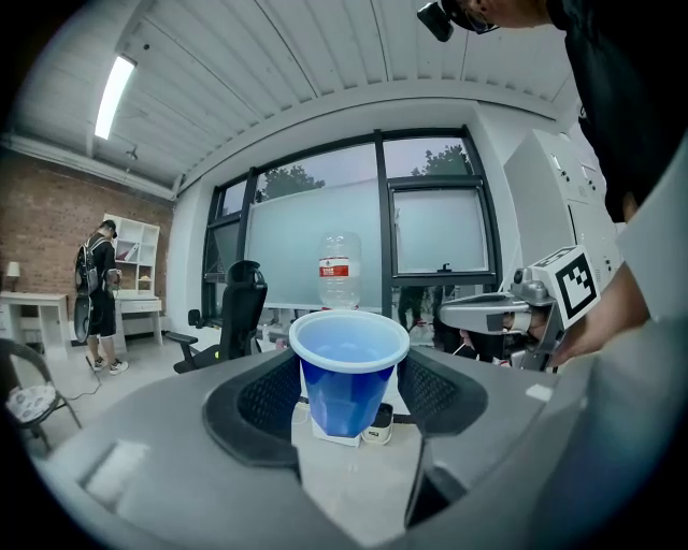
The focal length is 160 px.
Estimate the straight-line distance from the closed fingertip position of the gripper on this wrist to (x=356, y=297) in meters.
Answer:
0.762

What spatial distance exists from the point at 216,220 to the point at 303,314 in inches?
74.95

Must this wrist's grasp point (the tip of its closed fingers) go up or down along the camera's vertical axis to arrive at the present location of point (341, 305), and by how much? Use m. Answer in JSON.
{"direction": "down", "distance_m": 0.116}

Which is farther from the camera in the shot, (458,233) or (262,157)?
(262,157)

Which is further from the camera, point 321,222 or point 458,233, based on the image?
point 321,222

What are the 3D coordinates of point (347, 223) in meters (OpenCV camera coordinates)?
(0.019, -0.452, 1.443)

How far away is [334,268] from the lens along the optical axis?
822mm

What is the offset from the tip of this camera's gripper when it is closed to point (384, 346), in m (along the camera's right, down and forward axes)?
(0.016, -0.008, -0.015)

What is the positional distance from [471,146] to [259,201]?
243.3cm

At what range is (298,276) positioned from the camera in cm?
157.5

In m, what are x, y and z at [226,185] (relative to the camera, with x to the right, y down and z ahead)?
(-1.871, -1.387, 2.029)

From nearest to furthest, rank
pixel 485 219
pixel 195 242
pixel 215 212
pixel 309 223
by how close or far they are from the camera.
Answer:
1. pixel 485 219
2. pixel 309 223
3. pixel 195 242
4. pixel 215 212

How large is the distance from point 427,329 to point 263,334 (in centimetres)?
151.9

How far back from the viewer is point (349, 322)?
108 mm

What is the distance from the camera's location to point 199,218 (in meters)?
1.852

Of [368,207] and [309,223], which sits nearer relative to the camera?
[368,207]

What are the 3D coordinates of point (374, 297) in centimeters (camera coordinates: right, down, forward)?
(24.4, 19.8, 134.3)

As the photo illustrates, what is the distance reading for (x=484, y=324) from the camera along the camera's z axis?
0.472ft

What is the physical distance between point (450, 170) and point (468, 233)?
643 mm

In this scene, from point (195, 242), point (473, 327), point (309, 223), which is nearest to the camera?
point (473, 327)

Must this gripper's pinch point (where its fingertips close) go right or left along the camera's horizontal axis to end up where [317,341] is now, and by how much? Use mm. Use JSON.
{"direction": "left", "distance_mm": 26}

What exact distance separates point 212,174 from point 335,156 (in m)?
1.884

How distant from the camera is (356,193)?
1.434m

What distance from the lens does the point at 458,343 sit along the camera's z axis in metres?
0.951

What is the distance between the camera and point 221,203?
2.056 meters

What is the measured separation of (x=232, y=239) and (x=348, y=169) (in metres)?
1.678

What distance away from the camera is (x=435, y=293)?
1.239 metres
